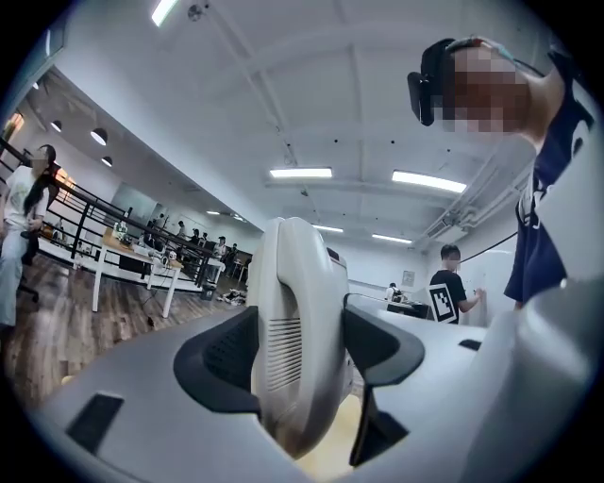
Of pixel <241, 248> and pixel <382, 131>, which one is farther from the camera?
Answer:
pixel <241, 248>
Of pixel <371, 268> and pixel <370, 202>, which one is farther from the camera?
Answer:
pixel <371, 268>
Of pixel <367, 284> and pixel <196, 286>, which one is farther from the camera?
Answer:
pixel <367, 284>
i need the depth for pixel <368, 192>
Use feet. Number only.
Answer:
11.1
